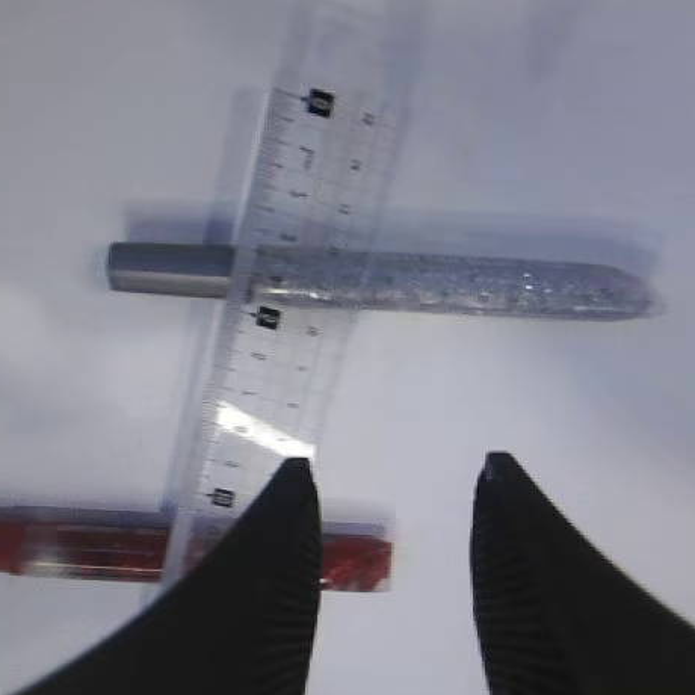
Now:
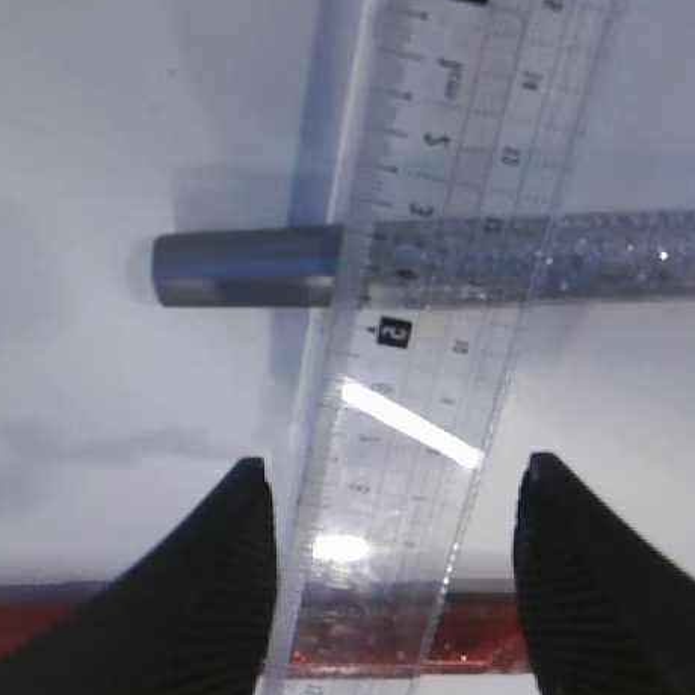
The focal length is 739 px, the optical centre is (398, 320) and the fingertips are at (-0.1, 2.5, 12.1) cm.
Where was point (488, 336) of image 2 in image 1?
[331, 325]
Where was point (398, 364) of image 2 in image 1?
[269, 340]
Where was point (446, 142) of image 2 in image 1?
[304, 196]
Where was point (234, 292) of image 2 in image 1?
[164, 284]
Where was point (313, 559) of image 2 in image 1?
[207, 484]
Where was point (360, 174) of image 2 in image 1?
[249, 212]
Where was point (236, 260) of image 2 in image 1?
[165, 260]
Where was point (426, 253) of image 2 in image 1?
[291, 266]
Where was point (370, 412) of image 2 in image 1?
[250, 373]
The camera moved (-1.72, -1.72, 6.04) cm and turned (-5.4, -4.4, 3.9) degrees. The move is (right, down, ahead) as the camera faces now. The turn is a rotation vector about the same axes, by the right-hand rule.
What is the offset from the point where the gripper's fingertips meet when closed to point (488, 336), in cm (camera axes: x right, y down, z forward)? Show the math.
Same point in image 1: (331, 325)
Lens distortion: small
Without the rotation = (331, 325) rotated by (5.4, 4.4, -3.9) degrees = (386, 258)
Shift in x = 386 - 488 = -102 px
Pixels from centre = 386 - 398 = -12 px
Depth = (focal length * move right - pixels from centre * move ahead) / shift = (739 * (-1.72) - (-12) * 6.04) / (-102) = (-1271.08 - (-72.48)) / (-102) = -1198.6 / (-102) = 11.8 cm
Right of the camera = (x - centre x) * depth / focal length = (488 - 398) * 11.8 / 739 = 1.4 cm
Down from the camera = (y - centre y) * depth / focal length = (336 - 320) * 11.8 / 739 = 0.3 cm
Offset = (right, down, depth) - fingertips = (1.4, 0.3, 11.8) - (-0.1, 2.5, 12.1) = (1.5, -2.2, -0.3) cm
Between the fingers? no
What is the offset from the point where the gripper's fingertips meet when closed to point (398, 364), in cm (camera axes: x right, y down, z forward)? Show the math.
Same point in image 1: (269, 340)
Lens distortion: small
Without the rotation = (269, 340) rotated by (5.4, 4.4, -3.9) degrees = (326, 277)
Shift in y = 277 - 364 = -87 px
Pixels from centre = 277 - 320 = -43 px
Depth = (focal length * move down - pixels from centre * move ahead) / shift = (739 * (-1.72) - (-43) * 6.04) / (-87) = (-1271.08 - (-259.72)) / (-87) = -1011.36 / (-87) = 11.6 cm
Right of the camera = (x - centre x) * depth / focal length = (398 - 398) * 11.6 / 739 = 0.0 cm
Down from the camera = (y - centre y) * depth / focal length = (364 - 320) * 11.6 / 739 = 0.7 cm
Offset = (right, down, depth) - fingertips = (0.0, 0.7, 11.6) - (-0.1, 2.5, 12.1) = (0.1, -1.8, -0.5) cm
Between the fingers? no
